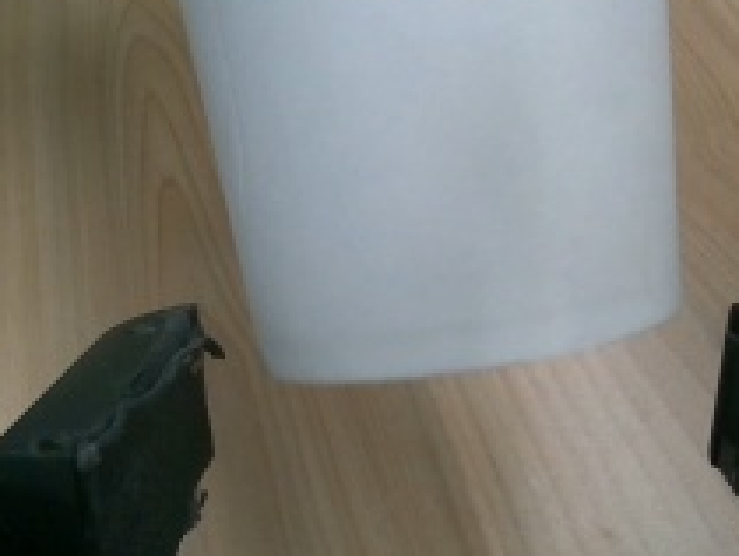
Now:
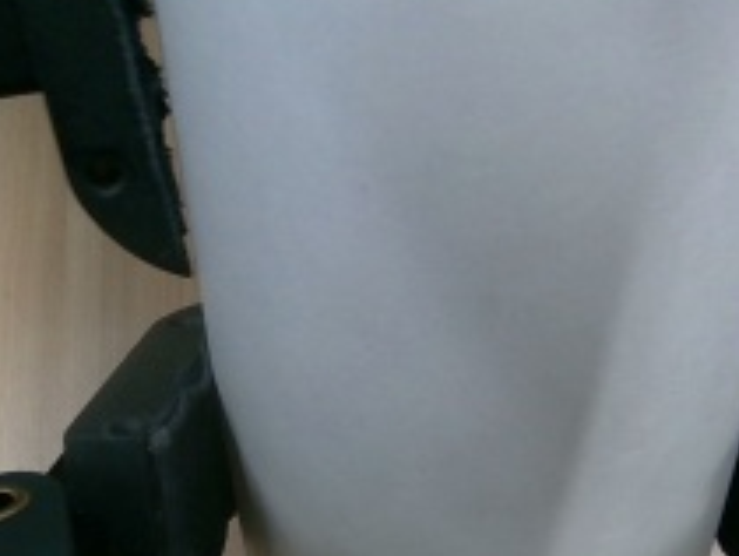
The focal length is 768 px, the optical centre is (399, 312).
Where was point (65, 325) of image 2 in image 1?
[46, 359]
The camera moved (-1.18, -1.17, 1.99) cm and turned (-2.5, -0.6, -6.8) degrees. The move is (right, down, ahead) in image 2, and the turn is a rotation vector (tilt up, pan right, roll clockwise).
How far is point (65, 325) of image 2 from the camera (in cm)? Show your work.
Same point in image 1: (46, 359)
Lens distortion: small
Corrected for the turn = (46, 359) rotated by (2.5, 0.6, 6.8) degrees = (55, 284)
Parallax in y = 284 − 325 = -41 px
Pixels from centre = 284 − 312 = -28 px
Depth = (focal length × move down − pixels from centre × move ahead) / parallax = (768 × (-1.17) − (-28) × 1.99) / (-41) = (-898.56 − (-55.72)) / (-41) = -842.84 / (-41) = 20.6 cm
